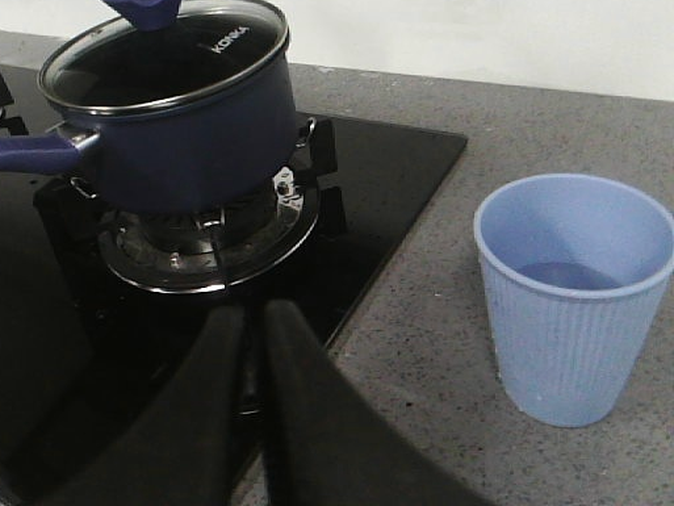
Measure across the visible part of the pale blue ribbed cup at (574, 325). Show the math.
Real size ≈ 12.4 cm
Opposite edges: (574, 174), (574, 426)
Size in the image = 426 − 174 = 252 px
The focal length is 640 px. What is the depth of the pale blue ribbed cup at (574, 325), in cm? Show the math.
Depth = focal length × real size / size in the image = 640 × 12.4 / 252 = 31.5 cm
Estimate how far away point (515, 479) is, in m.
0.308
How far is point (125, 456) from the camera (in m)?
0.064
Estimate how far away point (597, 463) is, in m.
0.307
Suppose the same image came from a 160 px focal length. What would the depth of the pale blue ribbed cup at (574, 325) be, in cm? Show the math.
Depth = focal length × real size / size in the image = 160 × 12.4 / 252 = 7.9 cm
